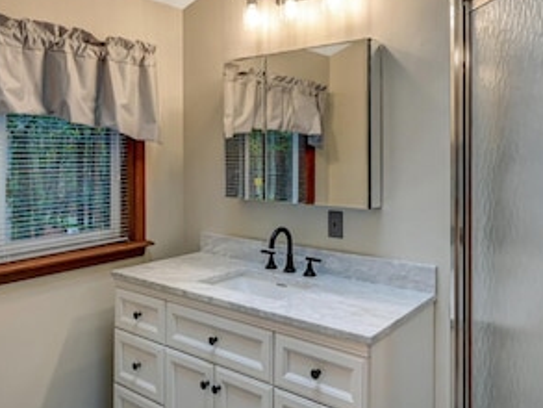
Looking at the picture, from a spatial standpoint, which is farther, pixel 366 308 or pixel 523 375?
pixel 366 308

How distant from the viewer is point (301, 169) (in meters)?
2.10

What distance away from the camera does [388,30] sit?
1.85m

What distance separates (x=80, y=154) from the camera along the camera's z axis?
2.20 meters

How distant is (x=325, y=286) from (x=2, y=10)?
1637 millimetres

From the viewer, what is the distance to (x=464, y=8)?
4.73 feet

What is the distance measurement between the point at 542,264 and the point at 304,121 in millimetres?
1108

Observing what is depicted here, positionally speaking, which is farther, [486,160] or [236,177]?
[236,177]

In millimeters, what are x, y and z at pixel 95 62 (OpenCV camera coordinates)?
(-751, -613, 2023)

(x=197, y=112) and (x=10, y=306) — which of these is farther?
(x=197, y=112)

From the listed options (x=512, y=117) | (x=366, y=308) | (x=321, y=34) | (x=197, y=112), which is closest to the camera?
(x=512, y=117)

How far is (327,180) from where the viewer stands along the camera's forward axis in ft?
6.66

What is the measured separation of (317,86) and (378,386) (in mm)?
1134

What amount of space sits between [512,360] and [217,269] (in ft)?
4.02

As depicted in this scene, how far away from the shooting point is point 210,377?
184 centimetres

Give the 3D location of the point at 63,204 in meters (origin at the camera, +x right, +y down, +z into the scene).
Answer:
(-0.91, -0.01, 2.17)

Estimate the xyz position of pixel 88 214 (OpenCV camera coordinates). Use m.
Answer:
(-0.84, 0.03, 2.27)

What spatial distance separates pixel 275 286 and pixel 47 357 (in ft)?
3.22

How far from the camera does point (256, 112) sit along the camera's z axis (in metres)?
2.21

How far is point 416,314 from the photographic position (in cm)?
172

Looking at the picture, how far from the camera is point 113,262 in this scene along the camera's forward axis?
231 centimetres

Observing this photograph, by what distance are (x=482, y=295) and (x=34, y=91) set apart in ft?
5.65

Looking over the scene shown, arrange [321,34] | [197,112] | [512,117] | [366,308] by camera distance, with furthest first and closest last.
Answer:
[197,112]
[321,34]
[366,308]
[512,117]
